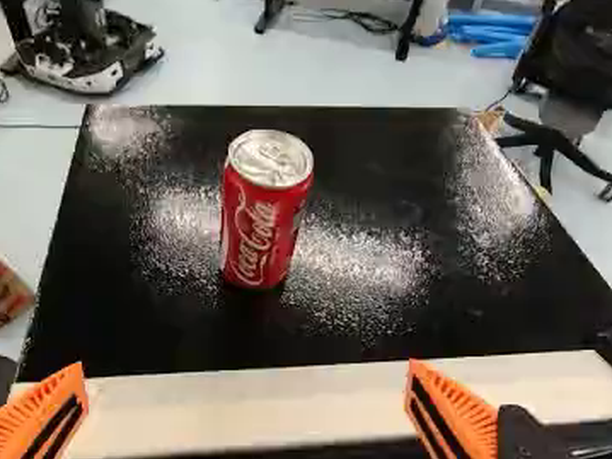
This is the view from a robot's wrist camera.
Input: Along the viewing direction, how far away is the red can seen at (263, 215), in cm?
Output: 25.9
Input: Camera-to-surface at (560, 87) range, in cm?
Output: 177.8
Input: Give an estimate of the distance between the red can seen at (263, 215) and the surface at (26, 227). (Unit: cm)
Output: 141.3
